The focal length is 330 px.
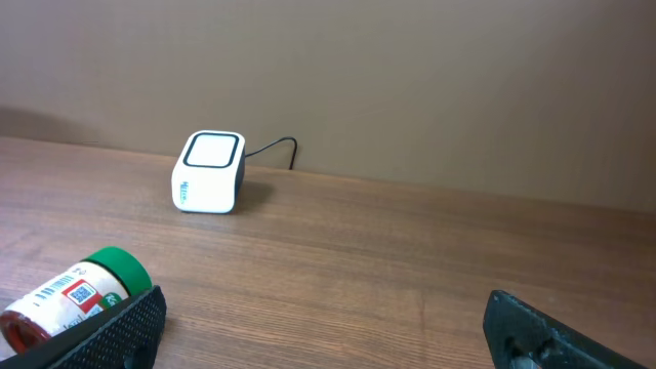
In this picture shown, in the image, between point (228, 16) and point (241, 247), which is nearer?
point (241, 247)

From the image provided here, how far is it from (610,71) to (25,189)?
3.018 ft

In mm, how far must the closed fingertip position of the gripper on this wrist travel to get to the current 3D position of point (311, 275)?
297

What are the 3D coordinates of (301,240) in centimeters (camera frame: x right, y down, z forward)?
(-3.0, 7.5, 44.3)

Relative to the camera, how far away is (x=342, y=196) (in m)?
0.56

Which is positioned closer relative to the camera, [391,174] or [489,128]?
[489,128]

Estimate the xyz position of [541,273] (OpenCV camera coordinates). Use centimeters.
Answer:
(27.6, 11.4, 41.9)

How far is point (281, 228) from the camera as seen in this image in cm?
46.5

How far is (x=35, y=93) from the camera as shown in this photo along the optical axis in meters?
0.65

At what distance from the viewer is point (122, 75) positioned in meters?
0.61

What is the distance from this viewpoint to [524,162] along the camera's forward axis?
585 millimetres

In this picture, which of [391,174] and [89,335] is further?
[391,174]

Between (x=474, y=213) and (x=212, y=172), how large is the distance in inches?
16.32

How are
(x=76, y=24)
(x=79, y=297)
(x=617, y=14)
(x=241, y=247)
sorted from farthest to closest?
(x=76, y=24) > (x=617, y=14) > (x=241, y=247) > (x=79, y=297)

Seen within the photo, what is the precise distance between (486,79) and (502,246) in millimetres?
265

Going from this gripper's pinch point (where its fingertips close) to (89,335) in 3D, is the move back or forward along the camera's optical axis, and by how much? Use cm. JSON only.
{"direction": "back", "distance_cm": 2.9}

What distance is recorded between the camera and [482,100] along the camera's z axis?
548mm

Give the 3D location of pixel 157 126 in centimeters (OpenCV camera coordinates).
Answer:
(-32.7, -11.1, 64.6)

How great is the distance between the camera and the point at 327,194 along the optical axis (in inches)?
22.38

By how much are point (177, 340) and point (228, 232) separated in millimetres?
172

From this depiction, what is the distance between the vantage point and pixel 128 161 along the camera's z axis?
62.7 centimetres

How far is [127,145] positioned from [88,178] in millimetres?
138

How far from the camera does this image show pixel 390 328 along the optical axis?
0.32m

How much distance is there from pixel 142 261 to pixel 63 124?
1.591ft

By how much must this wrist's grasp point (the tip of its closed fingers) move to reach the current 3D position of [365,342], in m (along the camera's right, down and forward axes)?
(0.038, 0.112, 0.210)

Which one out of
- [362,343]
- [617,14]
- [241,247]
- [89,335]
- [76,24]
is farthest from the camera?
[76,24]

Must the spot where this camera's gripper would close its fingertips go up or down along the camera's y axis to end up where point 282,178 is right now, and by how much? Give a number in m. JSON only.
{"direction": "up", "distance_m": 0.043}
